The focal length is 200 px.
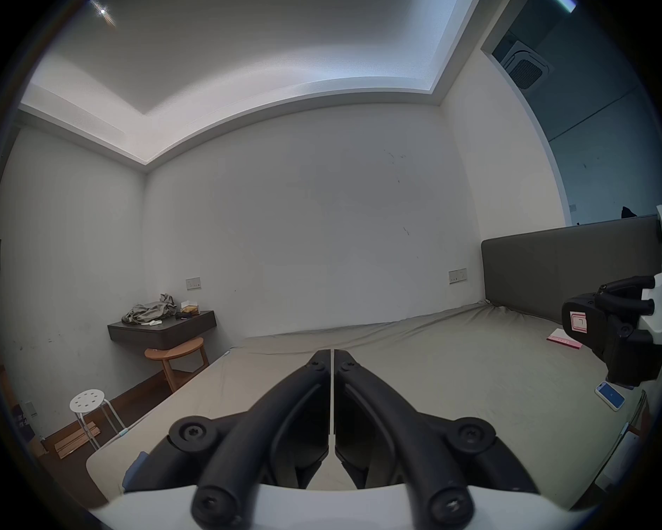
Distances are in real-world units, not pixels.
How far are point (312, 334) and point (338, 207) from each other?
934mm

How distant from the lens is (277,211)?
1434mm

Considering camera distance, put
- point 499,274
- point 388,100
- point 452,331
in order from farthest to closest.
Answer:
point 388,100
point 499,274
point 452,331

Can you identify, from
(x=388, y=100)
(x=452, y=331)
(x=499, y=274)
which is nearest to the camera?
(x=452, y=331)

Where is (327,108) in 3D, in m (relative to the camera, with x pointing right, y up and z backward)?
(-0.035, 1.374, -1.405)

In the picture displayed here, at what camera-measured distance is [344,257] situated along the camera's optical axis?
1.412 metres

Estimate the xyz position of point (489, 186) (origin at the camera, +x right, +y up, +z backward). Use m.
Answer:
(1.184, 0.587, -1.112)

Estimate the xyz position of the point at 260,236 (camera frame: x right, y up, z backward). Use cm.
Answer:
(-53.1, 21.8, -144.4)

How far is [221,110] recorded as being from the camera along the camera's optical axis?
1.353 meters

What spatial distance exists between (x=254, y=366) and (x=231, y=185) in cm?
137.9

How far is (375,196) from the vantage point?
54.91 inches

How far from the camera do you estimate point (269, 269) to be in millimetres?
1443

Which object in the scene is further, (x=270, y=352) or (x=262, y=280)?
(x=262, y=280)

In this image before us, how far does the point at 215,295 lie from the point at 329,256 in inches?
39.42

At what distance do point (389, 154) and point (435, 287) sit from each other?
3.591ft

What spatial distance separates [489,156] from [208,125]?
234.3 centimetres

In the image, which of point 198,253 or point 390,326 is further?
point 198,253

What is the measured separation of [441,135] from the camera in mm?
1348

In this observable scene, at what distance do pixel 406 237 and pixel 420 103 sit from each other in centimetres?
135.3

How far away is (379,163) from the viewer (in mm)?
1389

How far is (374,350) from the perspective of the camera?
989mm

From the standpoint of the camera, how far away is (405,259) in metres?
1.388

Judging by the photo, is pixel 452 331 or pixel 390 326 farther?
pixel 390 326
